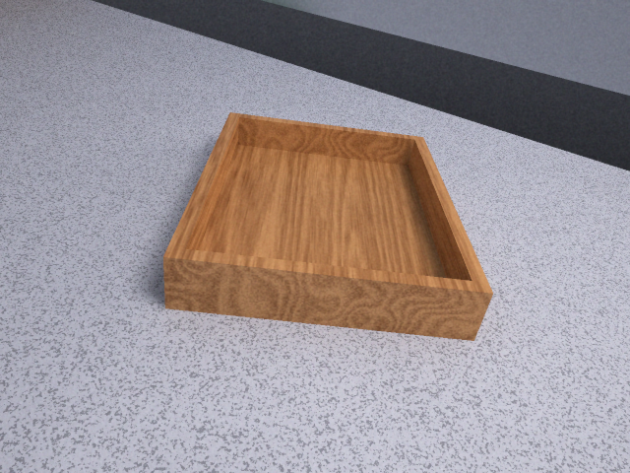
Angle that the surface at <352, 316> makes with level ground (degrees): 90
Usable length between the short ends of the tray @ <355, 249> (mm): 169
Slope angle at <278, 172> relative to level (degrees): 0
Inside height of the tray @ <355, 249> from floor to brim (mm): 21
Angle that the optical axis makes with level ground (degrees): 32
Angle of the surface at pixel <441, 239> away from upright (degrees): 0
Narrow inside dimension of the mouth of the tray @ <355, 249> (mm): 129
